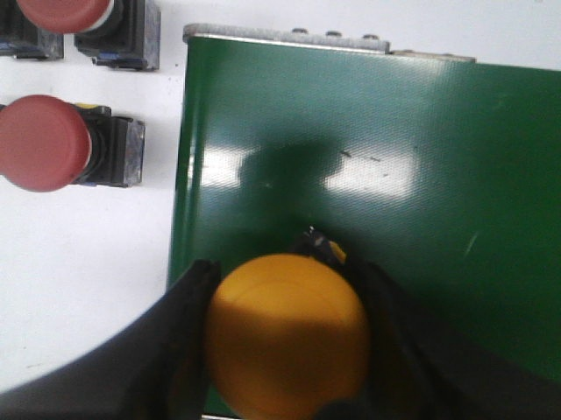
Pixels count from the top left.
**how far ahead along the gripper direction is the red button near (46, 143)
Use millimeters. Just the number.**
67

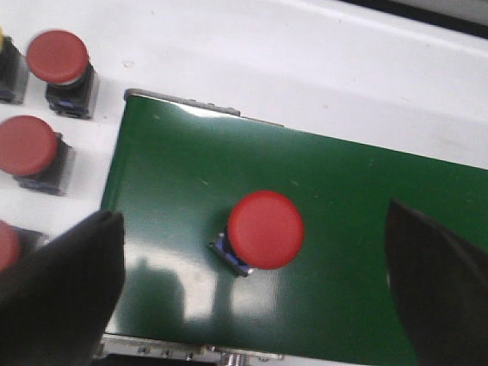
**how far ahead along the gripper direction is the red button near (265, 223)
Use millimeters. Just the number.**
85

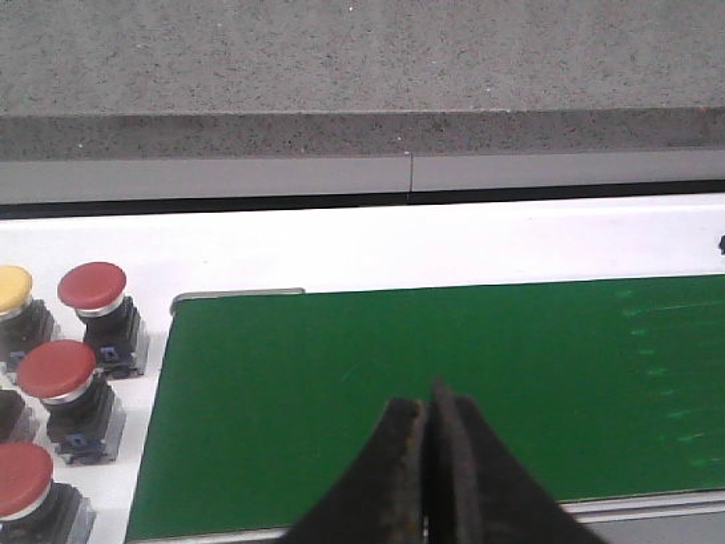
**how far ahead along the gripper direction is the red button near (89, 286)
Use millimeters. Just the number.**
277

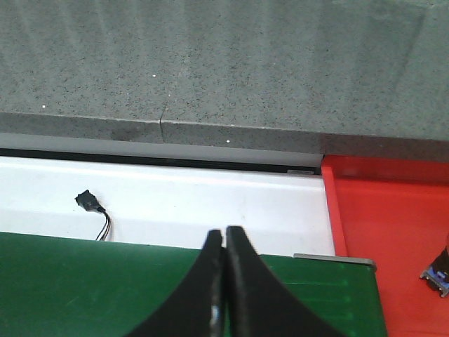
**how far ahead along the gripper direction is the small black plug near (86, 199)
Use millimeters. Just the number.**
327

